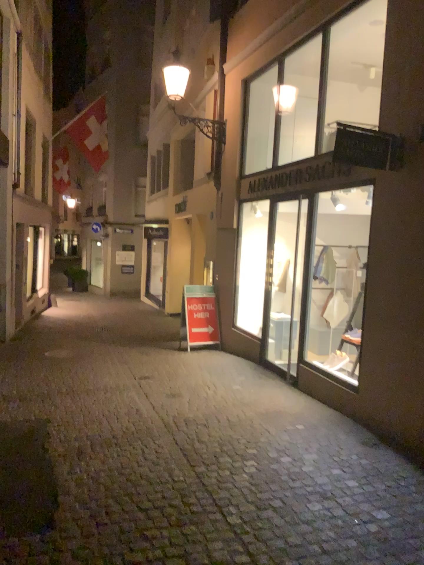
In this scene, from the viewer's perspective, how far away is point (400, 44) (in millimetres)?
4293

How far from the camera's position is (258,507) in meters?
3.07

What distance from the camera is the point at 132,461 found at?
3.71m

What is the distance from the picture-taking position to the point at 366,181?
4.77 meters

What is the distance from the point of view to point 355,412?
4836 millimetres

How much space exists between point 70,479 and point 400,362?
2943 mm

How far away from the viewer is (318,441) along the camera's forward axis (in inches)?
168

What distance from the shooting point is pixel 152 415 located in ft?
16.0

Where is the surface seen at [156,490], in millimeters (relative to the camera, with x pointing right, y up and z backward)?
(-374, -1471, -3254)

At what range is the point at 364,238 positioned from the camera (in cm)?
474

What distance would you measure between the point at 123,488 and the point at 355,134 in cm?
348

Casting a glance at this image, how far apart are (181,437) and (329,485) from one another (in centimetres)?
143

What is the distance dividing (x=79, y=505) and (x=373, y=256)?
130 inches

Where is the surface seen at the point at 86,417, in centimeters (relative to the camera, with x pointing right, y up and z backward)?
(-123, -139, -466)

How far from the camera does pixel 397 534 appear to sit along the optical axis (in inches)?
111

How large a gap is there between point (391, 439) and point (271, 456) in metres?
1.19

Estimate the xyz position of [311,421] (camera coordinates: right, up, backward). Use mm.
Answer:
(1019, -1478, -4809)
